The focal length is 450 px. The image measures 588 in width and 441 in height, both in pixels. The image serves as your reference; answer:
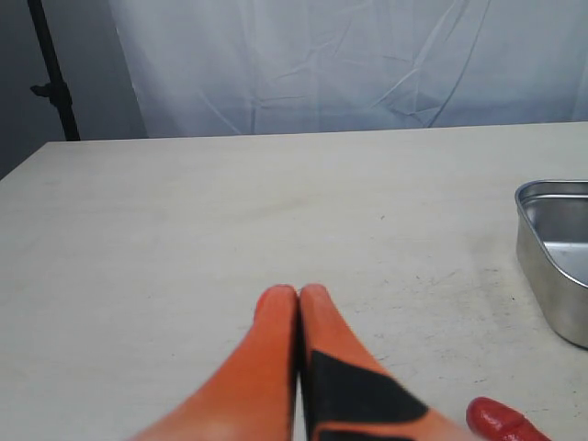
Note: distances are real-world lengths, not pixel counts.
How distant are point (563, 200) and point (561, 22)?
376 mm

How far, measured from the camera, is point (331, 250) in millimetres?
441

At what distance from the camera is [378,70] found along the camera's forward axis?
705 mm

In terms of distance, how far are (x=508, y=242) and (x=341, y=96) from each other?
0.38 m

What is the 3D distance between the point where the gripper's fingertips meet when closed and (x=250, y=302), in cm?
27.5

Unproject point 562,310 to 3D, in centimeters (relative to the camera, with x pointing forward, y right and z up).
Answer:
(32.2, 19.0, -7.8)

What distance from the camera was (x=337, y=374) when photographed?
0.08m

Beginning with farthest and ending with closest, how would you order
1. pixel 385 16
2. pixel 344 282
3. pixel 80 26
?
pixel 80 26
pixel 385 16
pixel 344 282

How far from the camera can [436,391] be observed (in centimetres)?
30.5

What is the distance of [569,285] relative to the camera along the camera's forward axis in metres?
0.30

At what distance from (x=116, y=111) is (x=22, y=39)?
240mm

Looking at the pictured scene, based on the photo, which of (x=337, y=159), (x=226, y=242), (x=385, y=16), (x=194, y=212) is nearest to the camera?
(x=226, y=242)

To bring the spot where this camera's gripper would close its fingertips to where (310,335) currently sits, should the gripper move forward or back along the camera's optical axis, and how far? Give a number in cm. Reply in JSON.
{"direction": "back", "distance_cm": 3.0}

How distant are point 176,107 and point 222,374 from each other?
2.439ft

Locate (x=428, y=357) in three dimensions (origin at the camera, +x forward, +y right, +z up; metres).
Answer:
(0.328, 0.098, -0.114)

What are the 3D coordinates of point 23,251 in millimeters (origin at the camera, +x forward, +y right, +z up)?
(471, -278, -53)

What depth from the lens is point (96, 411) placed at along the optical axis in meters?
0.31

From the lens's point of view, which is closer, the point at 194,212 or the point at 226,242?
the point at 226,242

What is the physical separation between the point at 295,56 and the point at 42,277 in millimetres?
468

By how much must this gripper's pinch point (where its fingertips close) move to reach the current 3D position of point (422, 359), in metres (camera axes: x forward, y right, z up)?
(0.207, 0.091, -0.083)

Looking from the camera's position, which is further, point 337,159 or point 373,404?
point 337,159

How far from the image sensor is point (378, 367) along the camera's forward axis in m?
0.08

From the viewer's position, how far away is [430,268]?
0.41 meters

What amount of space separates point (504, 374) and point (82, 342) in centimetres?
31.5

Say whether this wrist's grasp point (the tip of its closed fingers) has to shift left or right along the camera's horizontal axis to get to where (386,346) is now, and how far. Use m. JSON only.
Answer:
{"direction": "right", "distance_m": 0.068}

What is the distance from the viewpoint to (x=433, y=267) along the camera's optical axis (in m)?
0.41

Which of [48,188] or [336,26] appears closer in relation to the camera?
[48,188]
